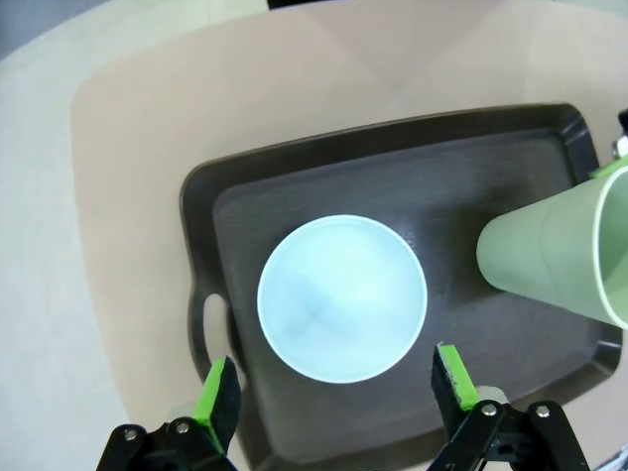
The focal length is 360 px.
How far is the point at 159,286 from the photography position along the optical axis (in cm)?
27.0

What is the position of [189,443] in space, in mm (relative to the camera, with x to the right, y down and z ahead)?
(-37, 62, 91)

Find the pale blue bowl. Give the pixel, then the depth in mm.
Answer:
[341,294], 267 mm

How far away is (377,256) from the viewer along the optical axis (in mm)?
268

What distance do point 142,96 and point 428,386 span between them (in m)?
0.362

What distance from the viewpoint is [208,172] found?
10.86 inches

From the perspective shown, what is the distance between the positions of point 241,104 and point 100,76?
143 millimetres

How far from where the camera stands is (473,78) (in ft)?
1.071

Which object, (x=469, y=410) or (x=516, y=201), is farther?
(x=516, y=201)

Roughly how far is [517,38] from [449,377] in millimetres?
420

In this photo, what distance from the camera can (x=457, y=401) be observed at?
9.8cm

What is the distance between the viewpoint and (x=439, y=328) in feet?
0.974

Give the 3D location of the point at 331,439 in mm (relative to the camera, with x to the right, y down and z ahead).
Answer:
(16, 175, 275)

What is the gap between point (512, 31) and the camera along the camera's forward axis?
13.38 inches

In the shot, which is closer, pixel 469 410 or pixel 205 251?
pixel 469 410

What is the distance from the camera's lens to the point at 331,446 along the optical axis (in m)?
0.275

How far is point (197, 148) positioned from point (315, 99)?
11.0 cm
